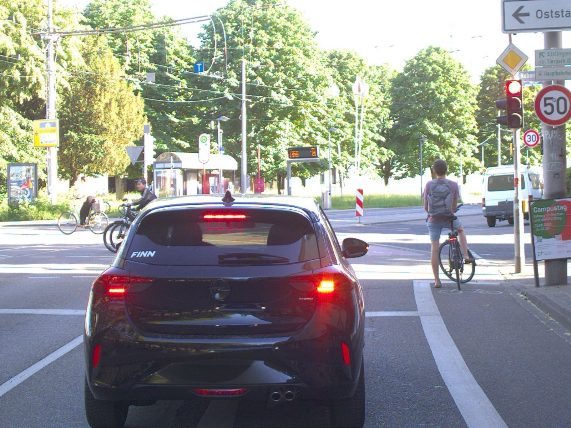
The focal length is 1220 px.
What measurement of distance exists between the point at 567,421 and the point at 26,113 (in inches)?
2170

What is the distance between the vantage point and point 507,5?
57.1 ft

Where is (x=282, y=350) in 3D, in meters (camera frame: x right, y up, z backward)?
(-0.01, -0.74, -6.73)

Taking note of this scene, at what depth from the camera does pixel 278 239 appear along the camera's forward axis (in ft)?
24.0

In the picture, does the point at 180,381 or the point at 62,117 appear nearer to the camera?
the point at 180,381

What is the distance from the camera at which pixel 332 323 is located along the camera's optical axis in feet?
23.0

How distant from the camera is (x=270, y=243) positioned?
7304 mm

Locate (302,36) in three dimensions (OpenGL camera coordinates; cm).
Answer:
(109, 1100, -7619)

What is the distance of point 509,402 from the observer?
870 cm

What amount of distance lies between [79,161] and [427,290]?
4927cm

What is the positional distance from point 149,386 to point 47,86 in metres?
54.0

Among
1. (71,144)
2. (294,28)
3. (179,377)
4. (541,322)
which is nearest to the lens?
(179,377)

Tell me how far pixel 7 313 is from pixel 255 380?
26.1 ft

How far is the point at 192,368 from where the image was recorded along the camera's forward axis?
6981mm

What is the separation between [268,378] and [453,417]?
5.79ft

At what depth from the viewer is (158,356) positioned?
22.9 ft

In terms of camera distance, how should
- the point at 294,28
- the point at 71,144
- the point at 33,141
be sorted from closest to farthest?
the point at 71,144 < the point at 33,141 < the point at 294,28

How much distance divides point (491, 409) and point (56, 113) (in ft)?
161

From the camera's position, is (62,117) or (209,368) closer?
(209,368)

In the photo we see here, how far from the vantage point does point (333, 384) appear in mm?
6934

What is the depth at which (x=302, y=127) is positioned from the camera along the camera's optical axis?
77399mm

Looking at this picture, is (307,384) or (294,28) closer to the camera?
(307,384)

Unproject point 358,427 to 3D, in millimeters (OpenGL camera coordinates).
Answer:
(418, -1218, -7007)
